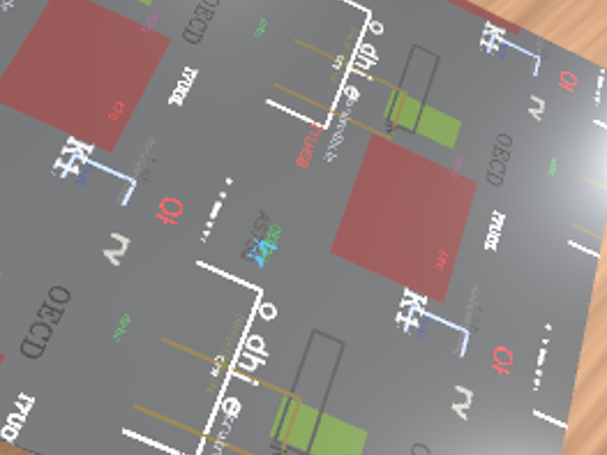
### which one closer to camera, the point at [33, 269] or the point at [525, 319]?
Of the point at [33, 269] and the point at [525, 319], the one in front from the camera's view is the point at [33, 269].

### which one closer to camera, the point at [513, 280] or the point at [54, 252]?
Of the point at [513, 280] and the point at [54, 252], the one in front from the camera's view is the point at [54, 252].

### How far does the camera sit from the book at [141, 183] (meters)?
The book at [141, 183] appears at a camera distance of 0.133 meters.

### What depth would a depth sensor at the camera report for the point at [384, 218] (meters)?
The camera sees the point at [384, 218] at a depth of 0.146 meters.

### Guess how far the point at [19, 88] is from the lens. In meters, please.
The z-distance from the camera to the point at [19, 88] is 0.133 meters.

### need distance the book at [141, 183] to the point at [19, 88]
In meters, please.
The straight-line distance between the book at [141, 183] and the point at [19, 88] is 0.029 meters.

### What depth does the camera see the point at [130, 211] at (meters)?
Relative to the camera, the point at [130, 211] sits at a depth of 0.131 meters.

